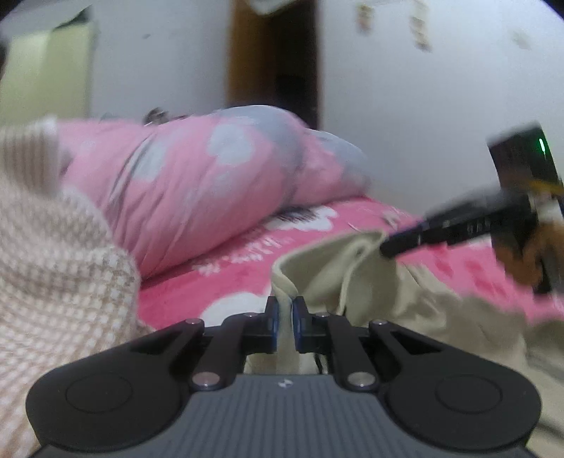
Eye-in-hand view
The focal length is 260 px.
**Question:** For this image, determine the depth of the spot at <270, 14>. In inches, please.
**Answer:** 71.1

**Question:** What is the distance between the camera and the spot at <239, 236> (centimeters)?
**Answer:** 50.5

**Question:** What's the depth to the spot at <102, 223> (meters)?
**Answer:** 0.246

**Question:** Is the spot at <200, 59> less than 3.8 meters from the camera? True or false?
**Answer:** True

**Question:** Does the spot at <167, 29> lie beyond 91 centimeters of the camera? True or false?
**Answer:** True

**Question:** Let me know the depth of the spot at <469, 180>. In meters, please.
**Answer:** 1.093

